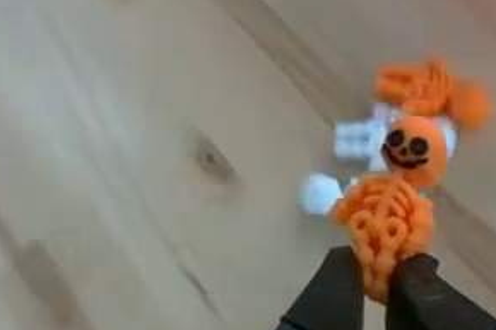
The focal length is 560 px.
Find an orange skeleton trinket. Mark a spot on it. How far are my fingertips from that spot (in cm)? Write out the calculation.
Where the fingertips would meet: at (386, 284), depth ≈ 10.9 cm
Orange skeleton trinket: at (383, 221), depth ≈ 10.5 cm
Forward = object depth − fingertip depth = 10.5 − 10.9 = -0.4 cm
Right of the fingertips ≈ -0.1 cm
Down from the fingertips ≈ -1.2 cm
Straight-line distance = √(forward² + right² + down²) = √((-0.4)² + (-0.1)² + (-1.2)²) = 1.3 cm
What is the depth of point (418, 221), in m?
0.107
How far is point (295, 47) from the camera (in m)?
0.184
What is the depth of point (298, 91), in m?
0.180
